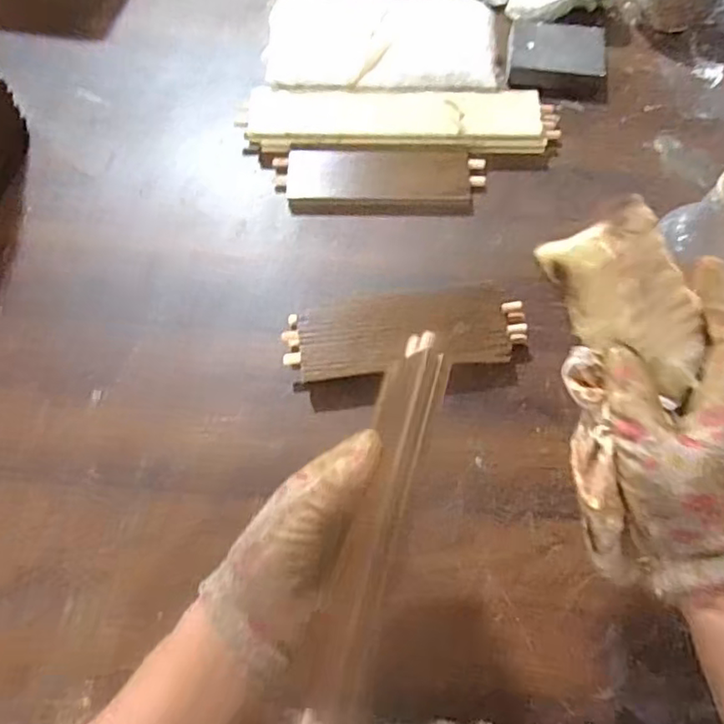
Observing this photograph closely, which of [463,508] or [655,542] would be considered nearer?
[655,542]

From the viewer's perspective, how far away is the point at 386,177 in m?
0.575

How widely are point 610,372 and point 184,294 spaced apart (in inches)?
15.33

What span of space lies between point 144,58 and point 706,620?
69.1 centimetres

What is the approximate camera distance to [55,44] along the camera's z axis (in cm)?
64.8

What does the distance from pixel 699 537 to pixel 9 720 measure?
464mm

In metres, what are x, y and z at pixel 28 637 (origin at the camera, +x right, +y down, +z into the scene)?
(-0.241, 0.198, 0.477)

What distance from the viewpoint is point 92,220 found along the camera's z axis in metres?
0.588

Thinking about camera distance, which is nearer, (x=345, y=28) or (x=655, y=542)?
(x=655, y=542)

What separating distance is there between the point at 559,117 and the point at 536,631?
0.469 m

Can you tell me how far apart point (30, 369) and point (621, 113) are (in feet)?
2.023

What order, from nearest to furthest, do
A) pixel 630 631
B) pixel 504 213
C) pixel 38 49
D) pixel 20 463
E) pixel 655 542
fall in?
pixel 655 542
pixel 630 631
pixel 20 463
pixel 504 213
pixel 38 49

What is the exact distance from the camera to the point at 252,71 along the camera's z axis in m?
0.635

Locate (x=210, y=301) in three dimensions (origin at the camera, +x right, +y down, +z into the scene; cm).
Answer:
(-13.5, -5.6, 55.7)

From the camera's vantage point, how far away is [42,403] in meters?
0.529

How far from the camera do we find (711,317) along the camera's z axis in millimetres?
292

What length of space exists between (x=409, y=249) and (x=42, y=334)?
33.2 cm

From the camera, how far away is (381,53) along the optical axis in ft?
1.897

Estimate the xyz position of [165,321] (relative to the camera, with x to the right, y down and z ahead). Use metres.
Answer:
(-0.173, -0.037, 0.551)

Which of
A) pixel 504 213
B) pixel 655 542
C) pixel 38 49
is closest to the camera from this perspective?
pixel 655 542

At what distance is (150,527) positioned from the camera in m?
0.497

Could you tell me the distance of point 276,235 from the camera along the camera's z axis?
1.896 feet
